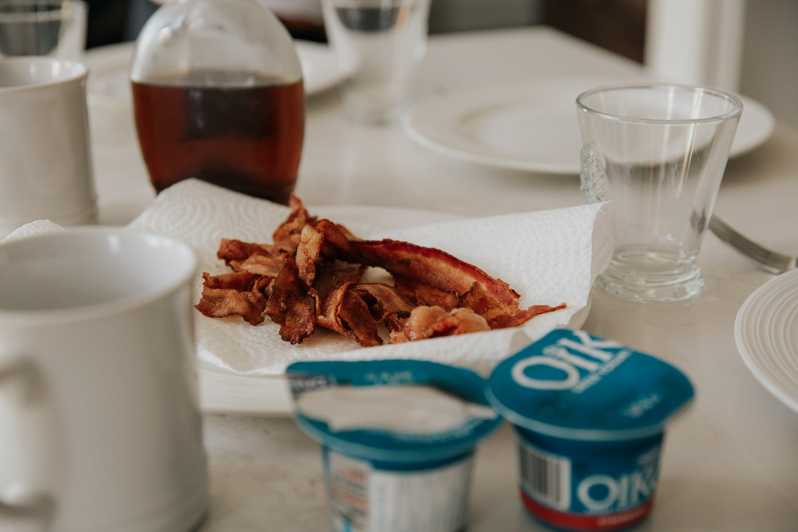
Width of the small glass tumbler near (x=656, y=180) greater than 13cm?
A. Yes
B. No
B.
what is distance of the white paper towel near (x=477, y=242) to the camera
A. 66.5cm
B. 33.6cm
A.
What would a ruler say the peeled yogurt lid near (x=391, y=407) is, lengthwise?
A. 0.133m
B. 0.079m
B.
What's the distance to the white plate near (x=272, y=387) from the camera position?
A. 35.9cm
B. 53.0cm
B.
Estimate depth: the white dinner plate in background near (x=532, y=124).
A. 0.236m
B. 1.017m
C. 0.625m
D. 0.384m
B.
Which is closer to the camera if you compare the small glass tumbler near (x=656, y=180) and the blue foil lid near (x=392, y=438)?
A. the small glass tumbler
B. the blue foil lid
B.
